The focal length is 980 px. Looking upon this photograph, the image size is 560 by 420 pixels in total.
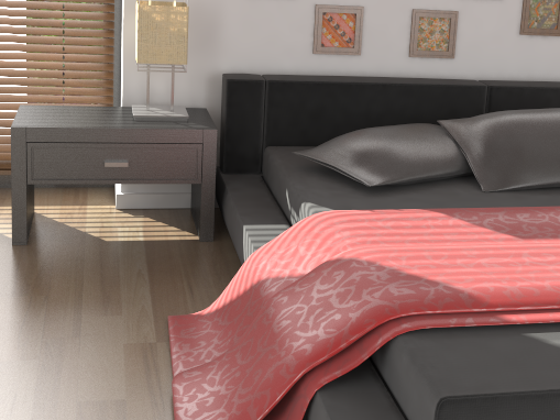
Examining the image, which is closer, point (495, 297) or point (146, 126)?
point (495, 297)

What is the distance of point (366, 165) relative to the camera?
10.7 feet

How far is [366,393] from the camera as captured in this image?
213 cm

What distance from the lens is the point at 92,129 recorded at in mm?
3447

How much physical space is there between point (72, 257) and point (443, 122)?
1.41 meters

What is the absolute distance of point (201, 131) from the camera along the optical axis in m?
3.51

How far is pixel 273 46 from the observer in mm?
3914

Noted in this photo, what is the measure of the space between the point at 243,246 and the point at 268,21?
1.13m

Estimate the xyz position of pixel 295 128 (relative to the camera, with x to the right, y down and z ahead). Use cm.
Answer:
(6, -32, 383)

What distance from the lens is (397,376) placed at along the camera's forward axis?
2088 mm

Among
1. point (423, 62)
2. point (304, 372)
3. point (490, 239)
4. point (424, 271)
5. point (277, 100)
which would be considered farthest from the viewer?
point (423, 62)

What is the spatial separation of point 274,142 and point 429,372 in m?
2.00

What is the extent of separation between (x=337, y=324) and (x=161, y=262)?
1313mm

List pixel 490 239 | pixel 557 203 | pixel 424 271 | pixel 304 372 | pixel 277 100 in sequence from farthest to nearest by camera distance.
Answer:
1. pixel 277 100
2. pixel 557 203
3. pixel 490 239
4. pixel 424 271
5. pixel 304 372

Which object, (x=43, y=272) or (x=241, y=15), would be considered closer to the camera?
(x=43, y=272)

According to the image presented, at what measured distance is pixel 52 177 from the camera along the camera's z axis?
3478mm

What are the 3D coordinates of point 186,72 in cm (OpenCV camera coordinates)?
(-34, -51, 359)

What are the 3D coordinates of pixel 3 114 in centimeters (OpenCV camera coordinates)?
(-113, -39, 410)

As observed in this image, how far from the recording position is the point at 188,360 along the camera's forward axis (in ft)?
8.68

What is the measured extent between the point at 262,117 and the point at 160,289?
3.06ft

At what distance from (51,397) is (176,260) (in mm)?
1029

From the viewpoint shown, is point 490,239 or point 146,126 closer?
point 490,239

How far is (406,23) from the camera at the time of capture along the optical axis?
3.98m
